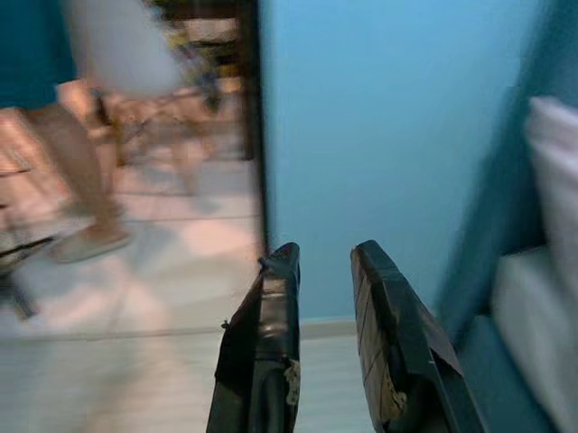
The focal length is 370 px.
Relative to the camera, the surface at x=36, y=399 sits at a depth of 0.843m.
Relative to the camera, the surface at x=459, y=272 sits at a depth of 0.800m.
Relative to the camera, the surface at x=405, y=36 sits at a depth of 0.534m.
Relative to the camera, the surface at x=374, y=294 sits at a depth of 0.077m.
